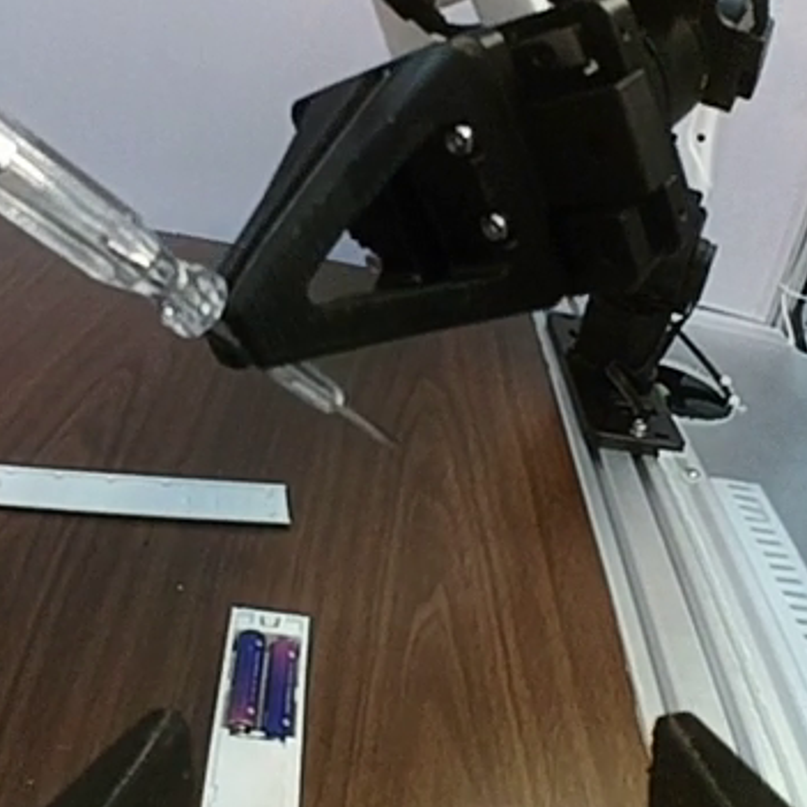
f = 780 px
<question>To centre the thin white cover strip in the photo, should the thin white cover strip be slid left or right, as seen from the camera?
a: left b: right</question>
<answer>b: right</answer>
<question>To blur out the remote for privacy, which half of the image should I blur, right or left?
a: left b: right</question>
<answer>a: left</answer>
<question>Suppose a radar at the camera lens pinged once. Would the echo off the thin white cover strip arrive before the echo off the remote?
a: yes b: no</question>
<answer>b: no</answer>
